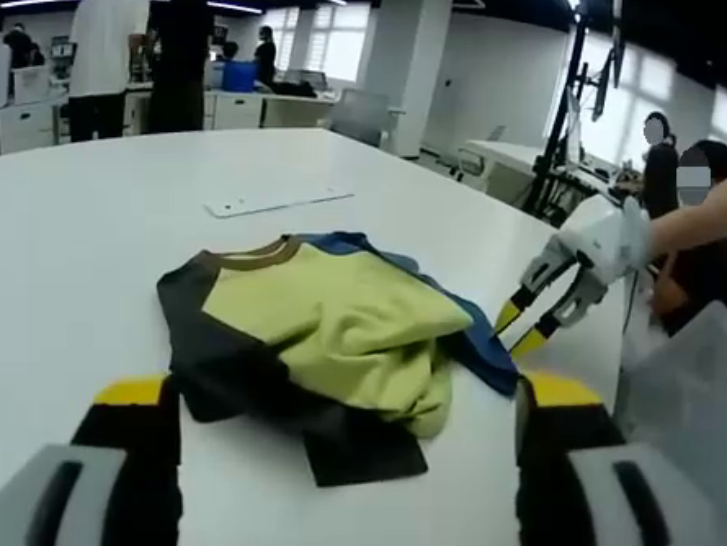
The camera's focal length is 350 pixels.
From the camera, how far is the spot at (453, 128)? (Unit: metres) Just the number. 4.822
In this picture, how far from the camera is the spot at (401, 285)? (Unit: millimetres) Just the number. 366
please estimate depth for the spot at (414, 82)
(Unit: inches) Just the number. 160.4
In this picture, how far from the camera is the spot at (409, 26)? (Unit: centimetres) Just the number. 367.8
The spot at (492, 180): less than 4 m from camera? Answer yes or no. Yes.
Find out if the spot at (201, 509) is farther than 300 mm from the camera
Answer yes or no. No.
